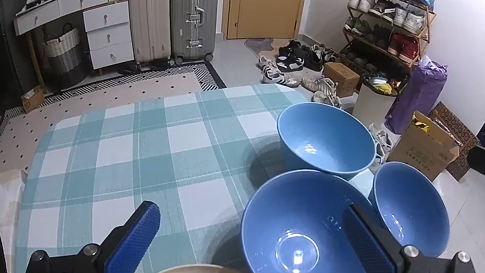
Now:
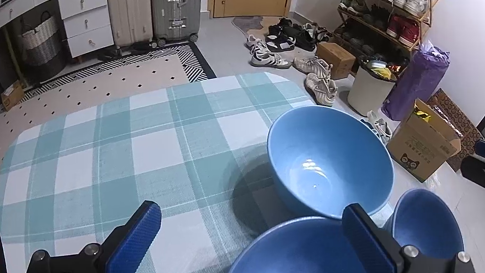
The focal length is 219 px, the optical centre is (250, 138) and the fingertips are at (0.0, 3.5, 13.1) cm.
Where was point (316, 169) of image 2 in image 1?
[315, 153]
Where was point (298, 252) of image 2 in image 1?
[302, 207]
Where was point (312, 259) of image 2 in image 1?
[313, 213]
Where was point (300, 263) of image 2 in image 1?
[305, 218]
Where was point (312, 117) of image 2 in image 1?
[314, 111]
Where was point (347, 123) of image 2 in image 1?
[344, 118]
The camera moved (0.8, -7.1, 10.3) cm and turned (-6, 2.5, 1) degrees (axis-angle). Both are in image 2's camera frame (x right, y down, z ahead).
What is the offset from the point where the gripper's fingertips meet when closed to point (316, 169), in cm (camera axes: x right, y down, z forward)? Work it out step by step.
Match in image 1: (315, 153)
Lens distortion: small
With the camera's turn undone = (315, 153) rotated by (6, -2.5, -1) degrees = (305, 129)
Disparity in y = 129 - 169 = -40 px
Pixels from centre = 129 - 138 = -9 px
Depth = (focal length * move down - pixels from centre * move ahead) / disparity = (219 * (-7.1) - (-9) * 10.3) / (-40) = (-1554.9 - (-92.7)) / (-40) = -1462.2 / (-40) = 36.6 cm
Right of the camera: about 11.5 cm
Down from the camera: about 5.5 cm
Offset = (right, down, depth) - fingertips = (11.5, 5.5, 36.6) - (0.0, 3.5, 13.1) = (11.5, 2.0, 23.5) cm
Would closing now pinch that exact spot? no
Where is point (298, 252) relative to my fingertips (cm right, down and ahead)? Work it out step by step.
Match in image 1: (302, 207)
Lens distortion: too large to triangulate
Estimated depth: about 22.8 cm
Right of the camera: about 5.7 cm
Down from the camera: about 13.5 cm
Offset = (right, down, depth) - fingertips = (5.7, 13.5, 22.8) - (0.0, 3.5, 13.1) = (5.7, 10.0, 9.7) cm
Would closing now pinch that exact spot? no
